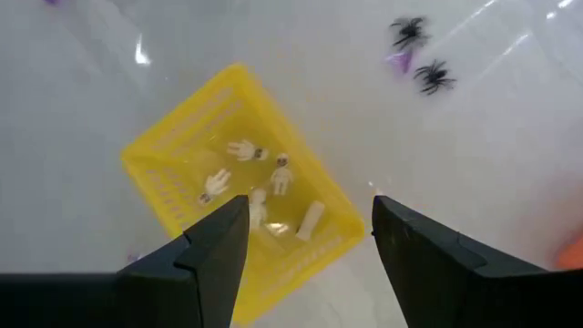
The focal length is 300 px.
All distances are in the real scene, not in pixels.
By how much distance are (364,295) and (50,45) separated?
375 mm

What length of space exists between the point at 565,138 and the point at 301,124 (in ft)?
0.718

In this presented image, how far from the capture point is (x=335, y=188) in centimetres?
20.0

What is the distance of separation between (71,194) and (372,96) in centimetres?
29.0

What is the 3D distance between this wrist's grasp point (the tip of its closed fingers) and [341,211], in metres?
0.113

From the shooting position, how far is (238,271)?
3.58 inches

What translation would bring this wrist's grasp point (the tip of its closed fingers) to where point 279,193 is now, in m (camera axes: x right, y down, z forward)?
(-0.019, 0.008, 0.139)

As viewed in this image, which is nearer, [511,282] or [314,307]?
[511,282]

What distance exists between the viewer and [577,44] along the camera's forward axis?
247 mm

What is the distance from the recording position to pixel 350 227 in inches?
8.22

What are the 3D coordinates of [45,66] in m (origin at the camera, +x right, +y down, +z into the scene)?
(-0.238, -0.092, 0.285)

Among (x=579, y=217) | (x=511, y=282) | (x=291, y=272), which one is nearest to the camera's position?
(x=511, y=282)

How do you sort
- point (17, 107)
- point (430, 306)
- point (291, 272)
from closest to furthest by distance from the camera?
point (430, 306)
point (291, 272)
point (17, 107)

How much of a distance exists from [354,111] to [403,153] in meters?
0.055

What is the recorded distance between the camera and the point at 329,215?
9.55 inches

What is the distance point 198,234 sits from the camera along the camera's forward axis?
73mm

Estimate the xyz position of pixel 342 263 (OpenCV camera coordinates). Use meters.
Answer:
(0.045, 0.086, 0.251)

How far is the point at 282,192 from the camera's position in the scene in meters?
0.247

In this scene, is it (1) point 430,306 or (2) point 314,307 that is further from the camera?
(2) point 314,307

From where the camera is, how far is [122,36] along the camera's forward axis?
280 mm

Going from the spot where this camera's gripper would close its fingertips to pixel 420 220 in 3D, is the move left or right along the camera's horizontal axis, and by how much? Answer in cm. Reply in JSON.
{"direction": "right", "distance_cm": 2.7}

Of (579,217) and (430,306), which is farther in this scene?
(579,217)

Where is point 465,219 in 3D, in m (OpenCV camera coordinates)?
(0.147, 0.048, 0.245)

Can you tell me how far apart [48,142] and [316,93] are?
0.258 m

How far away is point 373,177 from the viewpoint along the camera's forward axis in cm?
25.3

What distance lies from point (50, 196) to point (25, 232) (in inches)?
1.64

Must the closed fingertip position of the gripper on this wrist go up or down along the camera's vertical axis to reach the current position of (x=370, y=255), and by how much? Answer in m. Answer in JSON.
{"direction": "down", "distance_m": 0.060}
